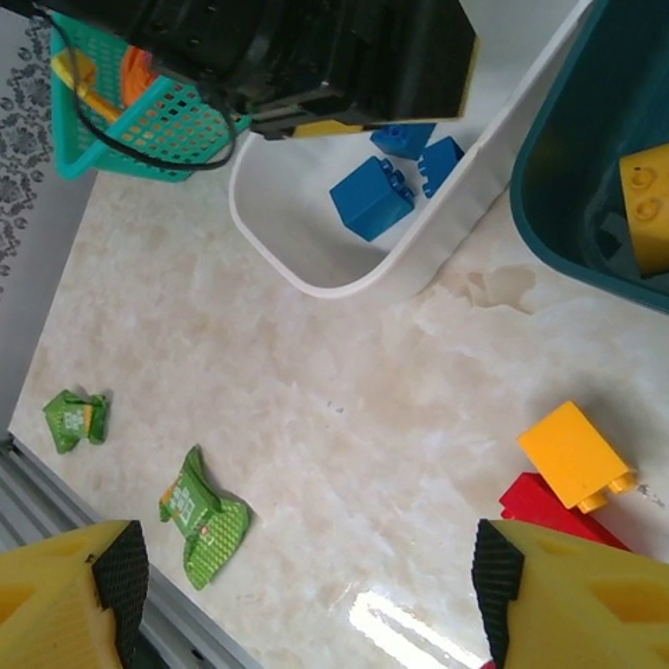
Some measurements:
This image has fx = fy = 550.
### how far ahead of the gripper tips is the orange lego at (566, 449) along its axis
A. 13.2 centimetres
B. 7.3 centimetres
A

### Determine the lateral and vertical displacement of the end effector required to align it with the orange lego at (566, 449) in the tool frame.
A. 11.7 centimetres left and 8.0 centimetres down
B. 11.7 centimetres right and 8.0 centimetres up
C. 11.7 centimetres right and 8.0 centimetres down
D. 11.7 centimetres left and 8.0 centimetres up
C

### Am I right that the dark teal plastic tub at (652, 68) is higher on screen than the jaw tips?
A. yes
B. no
A

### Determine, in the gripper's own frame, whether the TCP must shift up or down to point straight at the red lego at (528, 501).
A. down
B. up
A

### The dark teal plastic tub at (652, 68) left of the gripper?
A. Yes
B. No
B

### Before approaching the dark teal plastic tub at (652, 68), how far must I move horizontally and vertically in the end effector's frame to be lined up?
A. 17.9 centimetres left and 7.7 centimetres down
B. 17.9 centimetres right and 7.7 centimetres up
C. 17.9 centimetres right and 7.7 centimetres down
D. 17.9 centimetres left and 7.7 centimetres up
B

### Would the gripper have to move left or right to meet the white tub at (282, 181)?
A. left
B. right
A

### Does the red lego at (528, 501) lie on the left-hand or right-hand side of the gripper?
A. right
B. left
A

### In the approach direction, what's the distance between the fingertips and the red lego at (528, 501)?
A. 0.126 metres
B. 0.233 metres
A

